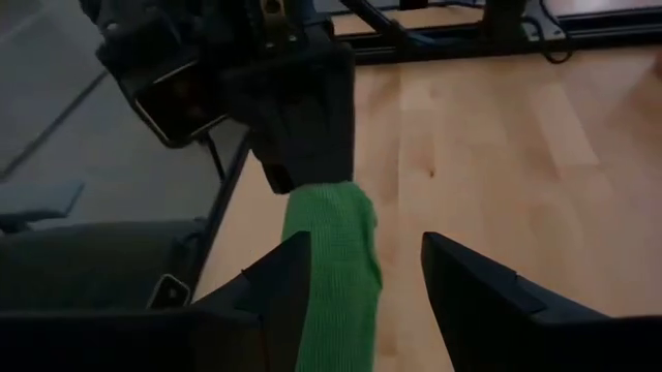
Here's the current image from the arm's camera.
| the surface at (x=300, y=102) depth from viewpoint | 0.155 m. |
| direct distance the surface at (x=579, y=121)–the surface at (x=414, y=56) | 0.250 m. |
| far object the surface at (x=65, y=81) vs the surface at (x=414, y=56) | The surface at (x=65, y=81). |
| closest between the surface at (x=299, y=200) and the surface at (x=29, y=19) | The surface at (x=299, y=200). |
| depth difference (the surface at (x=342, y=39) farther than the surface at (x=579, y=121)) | 0.174 m. |
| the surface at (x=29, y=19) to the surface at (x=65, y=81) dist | 1.713 m. |
